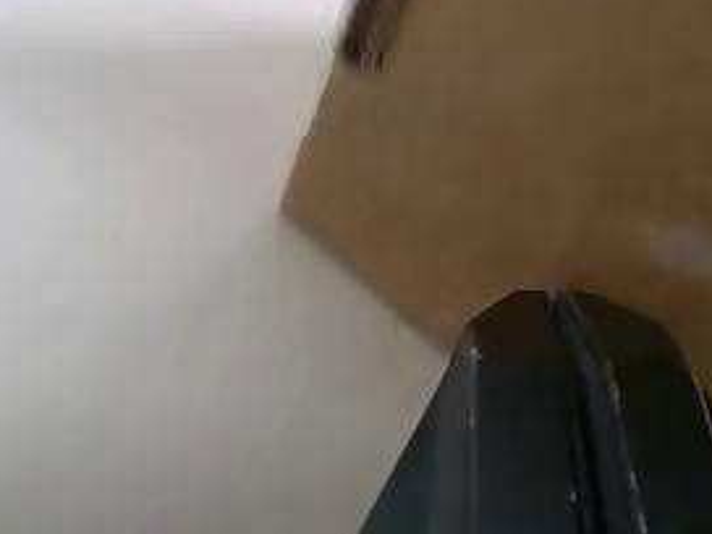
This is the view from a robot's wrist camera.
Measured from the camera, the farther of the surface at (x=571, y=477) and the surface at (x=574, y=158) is the surface at (x=574, y=158).
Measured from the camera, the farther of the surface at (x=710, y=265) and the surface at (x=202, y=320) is the surface at (x=202, y=320).
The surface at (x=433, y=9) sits 9.0 cm from the camera.
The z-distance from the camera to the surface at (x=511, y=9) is 8.5 cm.
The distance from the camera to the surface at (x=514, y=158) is 9.2 cm.
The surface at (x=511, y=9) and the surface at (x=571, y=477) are 4.1 cm apart.
